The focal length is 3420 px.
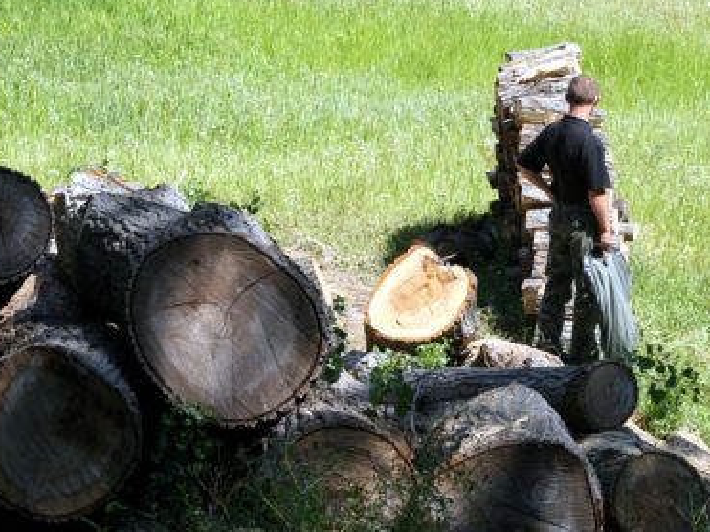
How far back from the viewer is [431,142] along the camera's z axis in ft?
109

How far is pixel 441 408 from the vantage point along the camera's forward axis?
13587 mm

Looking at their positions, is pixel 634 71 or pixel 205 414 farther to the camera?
pixel 634 71

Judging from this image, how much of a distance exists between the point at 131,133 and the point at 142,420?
19849 mm

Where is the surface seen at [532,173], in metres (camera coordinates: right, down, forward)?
(1.16, -0.60, 22.19)

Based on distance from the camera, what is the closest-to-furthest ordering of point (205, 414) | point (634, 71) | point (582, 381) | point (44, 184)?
point (205, 414) < point (582, 381) < point (44, 184) < point (634, 71)

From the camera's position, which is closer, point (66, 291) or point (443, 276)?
point (66, 291)

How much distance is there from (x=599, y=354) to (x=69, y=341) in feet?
26.8

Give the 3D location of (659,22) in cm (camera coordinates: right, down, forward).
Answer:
(436, -350, 4901)

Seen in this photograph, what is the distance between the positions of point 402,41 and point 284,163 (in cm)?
1346

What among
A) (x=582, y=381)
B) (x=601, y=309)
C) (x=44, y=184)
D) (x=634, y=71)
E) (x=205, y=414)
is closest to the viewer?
(x=205, y=414)

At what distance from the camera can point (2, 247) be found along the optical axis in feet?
45.4

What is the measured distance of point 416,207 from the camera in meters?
28.7

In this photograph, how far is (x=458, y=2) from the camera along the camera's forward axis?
4936cm

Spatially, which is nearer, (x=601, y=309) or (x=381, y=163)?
(x=601, y=309)

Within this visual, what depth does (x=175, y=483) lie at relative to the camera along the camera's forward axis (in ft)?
40.0

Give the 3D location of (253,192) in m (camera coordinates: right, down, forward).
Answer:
(-0.77, -0.56, 25.92)

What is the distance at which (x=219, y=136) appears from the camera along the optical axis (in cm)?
3255

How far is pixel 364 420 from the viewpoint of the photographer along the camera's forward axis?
40.2ft

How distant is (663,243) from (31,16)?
58.6 feet

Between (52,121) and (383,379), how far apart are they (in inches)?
748

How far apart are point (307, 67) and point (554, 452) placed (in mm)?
28354

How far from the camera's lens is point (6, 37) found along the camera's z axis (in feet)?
134
